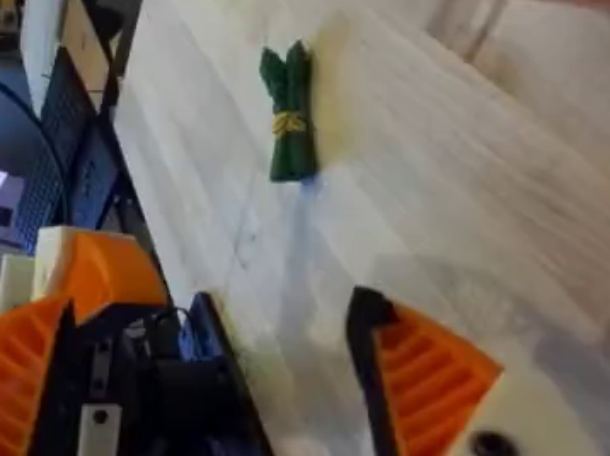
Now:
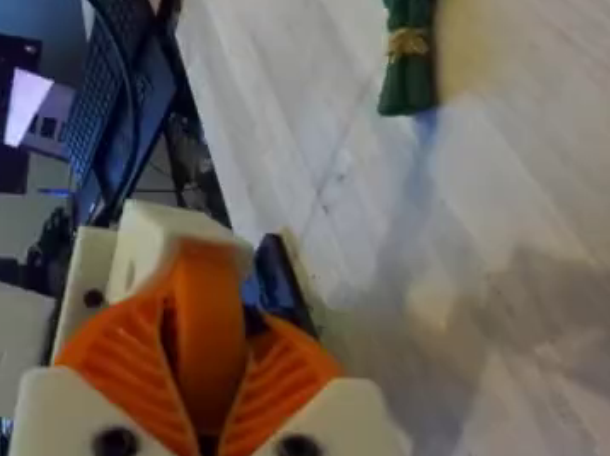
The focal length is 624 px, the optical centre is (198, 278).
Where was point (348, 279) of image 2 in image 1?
[265, 325]
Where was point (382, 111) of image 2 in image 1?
[273, 178]
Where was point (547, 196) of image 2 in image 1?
[398, 237]
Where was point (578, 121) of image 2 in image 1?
[412, 176]
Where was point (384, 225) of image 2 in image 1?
[287, 274]
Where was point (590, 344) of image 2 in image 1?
hidden
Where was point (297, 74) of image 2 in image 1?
[213, 153]
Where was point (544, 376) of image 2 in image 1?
hidden
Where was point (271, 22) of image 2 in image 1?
[191, 111]
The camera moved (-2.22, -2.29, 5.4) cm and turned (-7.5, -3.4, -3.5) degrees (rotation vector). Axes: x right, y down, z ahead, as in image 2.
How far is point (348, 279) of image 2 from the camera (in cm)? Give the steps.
Same point in image 1: (265, 325)
Lens distortion: small
Without the rotation = (265, 325) rotated by (7.5, 3.4, 3.5) degrees = (302, 248)
Shift in x = 302 - 348 = -46 px
Pixels from centre = 302 - 198 = 104 px
Depth = (focal length × move right - pixels from centre × move ahead) / shift = (624 × (-2.22) - 104 × 5.4) / (-46) = (-1385.28 - 561.6) / (-46) = -1946.88 / (-46) = 42.3 cm
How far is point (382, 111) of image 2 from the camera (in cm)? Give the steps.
Same point in image 1: (273, 178)
Lens distortion: small
Without the rotation = (273, 178) rotated by (7.5, 3.4, 3.5) degrees = (323, 97)
Shift in x = 323 - 382 = -59 px
Pixels from centre = 323 - 198 = 125 px
Depth = (focal length × move right - pixels from centre × move ahead) / shift = (624 × (-2.22) - 125 × 5.4) / (-59) = (-1385.28 - 675) / (-59) = -2060.28 / (-59) = 34.9 cm
